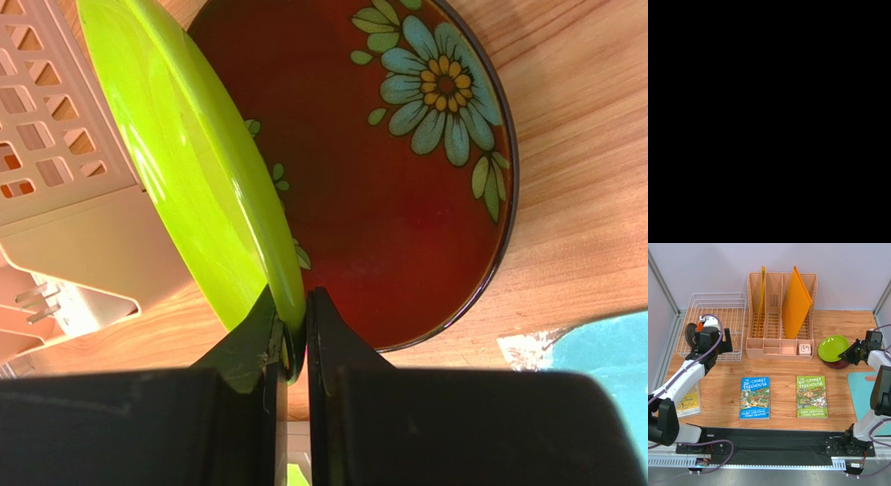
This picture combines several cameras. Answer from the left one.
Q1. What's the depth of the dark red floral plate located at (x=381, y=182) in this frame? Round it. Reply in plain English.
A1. From the lens, the dark red floral plate located at (x=381, y=182) is about 0.17 metres away.

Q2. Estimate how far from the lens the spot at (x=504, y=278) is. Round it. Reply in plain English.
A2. The depth of the spot at (x=504, y=278) is 0.17 metres.

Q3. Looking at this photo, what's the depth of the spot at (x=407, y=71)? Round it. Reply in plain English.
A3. The estimated depth of the spot at (x=407, y=71) from the camera is 0.15 metres.

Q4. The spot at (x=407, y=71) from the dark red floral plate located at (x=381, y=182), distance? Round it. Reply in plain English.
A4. The 3D distance between the spot at (x=407, y=71) and the dark red floral plate located at (x=381, y=182) comes to 0.04 metres.

